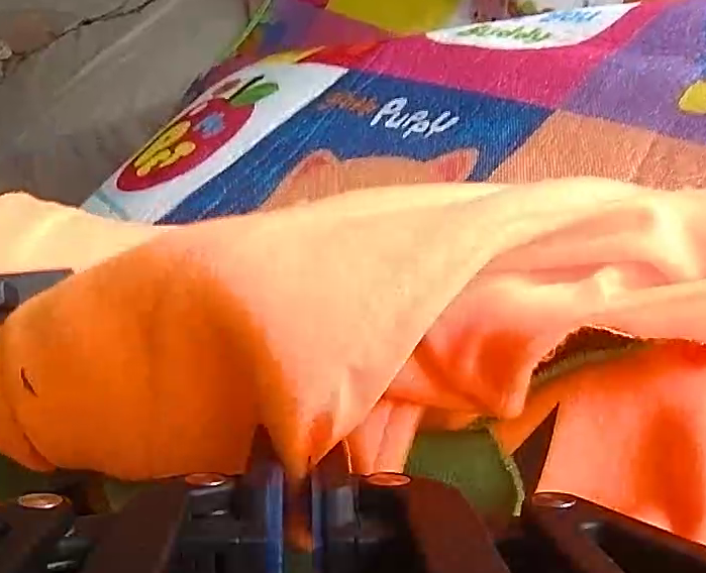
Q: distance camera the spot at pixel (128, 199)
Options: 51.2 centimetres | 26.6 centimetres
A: 51.2 centimetres
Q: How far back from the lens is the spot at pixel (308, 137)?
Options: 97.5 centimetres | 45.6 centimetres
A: 45.6 centimetres
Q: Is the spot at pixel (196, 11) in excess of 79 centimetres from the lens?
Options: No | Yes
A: Yes
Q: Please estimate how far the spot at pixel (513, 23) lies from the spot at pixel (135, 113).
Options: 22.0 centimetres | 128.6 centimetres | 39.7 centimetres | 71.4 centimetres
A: 71.4 centimetres
